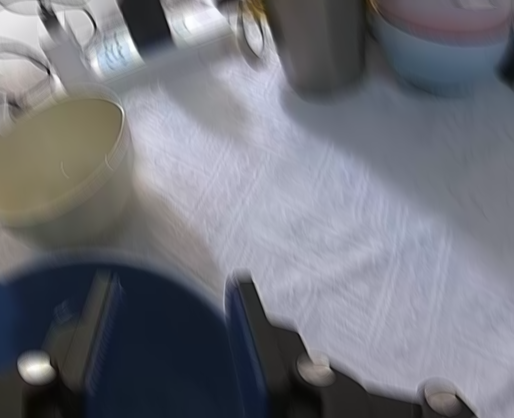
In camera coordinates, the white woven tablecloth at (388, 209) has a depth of 26.6 cm.
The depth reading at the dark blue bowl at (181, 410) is 19.4 cm.
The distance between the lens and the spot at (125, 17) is 34.6 cm.
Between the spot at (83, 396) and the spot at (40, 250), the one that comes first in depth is the spot at (83, 396).
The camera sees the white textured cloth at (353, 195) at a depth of 27.7 cm.
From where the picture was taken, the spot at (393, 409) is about 7.8 cm away.
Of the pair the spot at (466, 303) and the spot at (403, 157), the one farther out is the spot at (403, 157).
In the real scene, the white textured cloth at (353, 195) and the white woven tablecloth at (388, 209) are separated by 2.6 cm, point to point.
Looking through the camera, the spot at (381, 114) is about 31.4 cm away.
